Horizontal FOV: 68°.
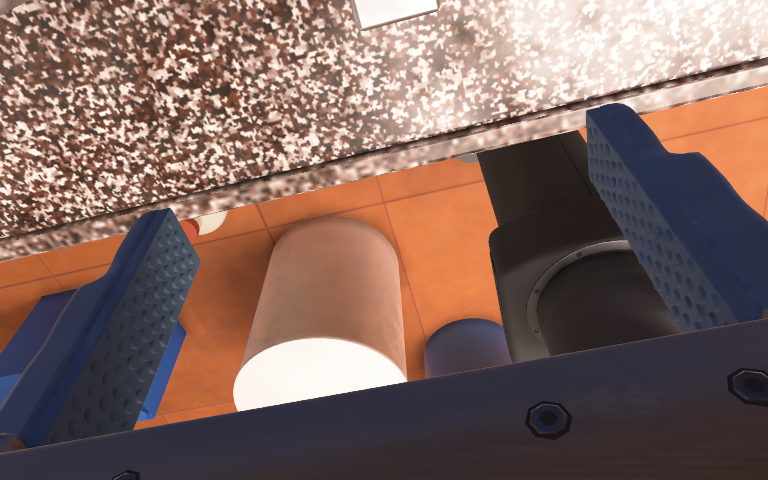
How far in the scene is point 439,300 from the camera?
1.773 metres

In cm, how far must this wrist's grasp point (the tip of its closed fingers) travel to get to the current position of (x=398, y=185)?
138.2

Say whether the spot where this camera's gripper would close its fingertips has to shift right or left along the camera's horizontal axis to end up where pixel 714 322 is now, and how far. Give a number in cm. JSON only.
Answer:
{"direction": "right", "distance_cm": 5.3}

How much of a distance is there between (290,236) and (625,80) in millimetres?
1235

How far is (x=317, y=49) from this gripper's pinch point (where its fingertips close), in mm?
278

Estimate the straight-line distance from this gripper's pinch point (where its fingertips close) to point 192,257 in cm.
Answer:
5.5

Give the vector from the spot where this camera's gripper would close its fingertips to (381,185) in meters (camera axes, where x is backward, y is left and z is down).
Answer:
(-1.374, 0.005, -0.133)

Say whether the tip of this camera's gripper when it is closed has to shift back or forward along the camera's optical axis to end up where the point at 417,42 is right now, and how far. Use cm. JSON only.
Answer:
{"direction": "forward", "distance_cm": 24.4}

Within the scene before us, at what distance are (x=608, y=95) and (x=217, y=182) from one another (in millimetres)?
310

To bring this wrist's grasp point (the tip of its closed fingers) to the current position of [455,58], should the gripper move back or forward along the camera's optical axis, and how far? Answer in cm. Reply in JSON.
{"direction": "forward", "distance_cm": 25.1}

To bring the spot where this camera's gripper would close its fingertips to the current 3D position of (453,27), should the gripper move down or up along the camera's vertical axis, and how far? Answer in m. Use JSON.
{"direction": "up", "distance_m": 0.133}

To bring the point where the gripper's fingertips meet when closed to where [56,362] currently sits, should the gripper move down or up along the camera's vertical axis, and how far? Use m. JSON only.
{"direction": "down", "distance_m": 0.037}

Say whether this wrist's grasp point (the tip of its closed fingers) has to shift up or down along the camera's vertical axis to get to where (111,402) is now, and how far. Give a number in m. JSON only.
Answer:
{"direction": "down", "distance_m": 0.046}

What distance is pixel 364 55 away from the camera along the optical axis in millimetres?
403

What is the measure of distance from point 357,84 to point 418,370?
1.651 metres

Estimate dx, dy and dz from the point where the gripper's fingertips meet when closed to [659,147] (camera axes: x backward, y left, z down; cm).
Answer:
(3.4, -6.0, -0.6)

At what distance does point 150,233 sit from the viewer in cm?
14.6

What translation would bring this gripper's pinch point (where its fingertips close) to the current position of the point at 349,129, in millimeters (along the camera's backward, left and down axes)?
(-282, 24, -72)

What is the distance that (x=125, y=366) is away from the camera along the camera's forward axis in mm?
122

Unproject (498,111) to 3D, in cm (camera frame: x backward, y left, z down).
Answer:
(-42.9, -8.6, -9.7)
